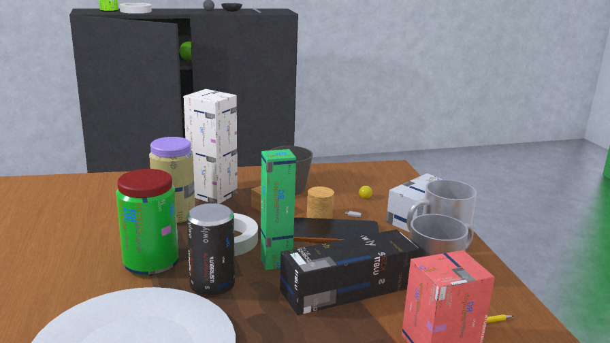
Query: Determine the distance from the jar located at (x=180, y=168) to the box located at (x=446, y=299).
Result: 51.6 cm.
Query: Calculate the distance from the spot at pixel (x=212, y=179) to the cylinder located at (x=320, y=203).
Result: 21.3 cm.
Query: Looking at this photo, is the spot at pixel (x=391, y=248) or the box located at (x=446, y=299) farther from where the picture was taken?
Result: The spot at pixel (x=391, y=248).
